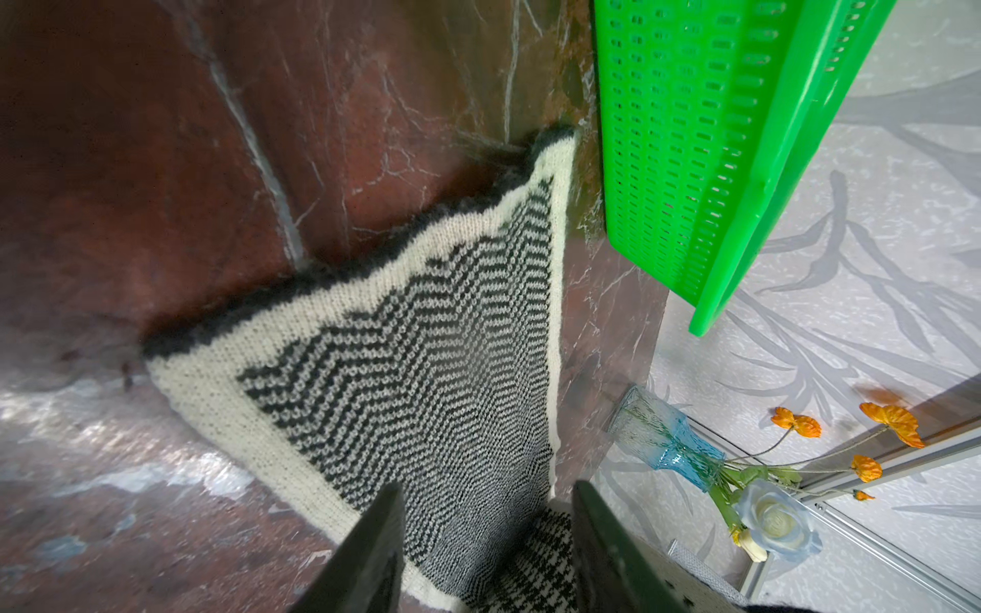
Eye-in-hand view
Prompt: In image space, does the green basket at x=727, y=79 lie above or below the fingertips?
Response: above

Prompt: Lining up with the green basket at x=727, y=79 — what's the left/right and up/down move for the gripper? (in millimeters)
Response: right by 89mm, up by 100mm

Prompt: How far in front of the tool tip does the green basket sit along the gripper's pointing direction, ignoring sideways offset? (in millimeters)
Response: 87mm

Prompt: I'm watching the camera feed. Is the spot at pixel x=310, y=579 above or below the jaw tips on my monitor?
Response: below

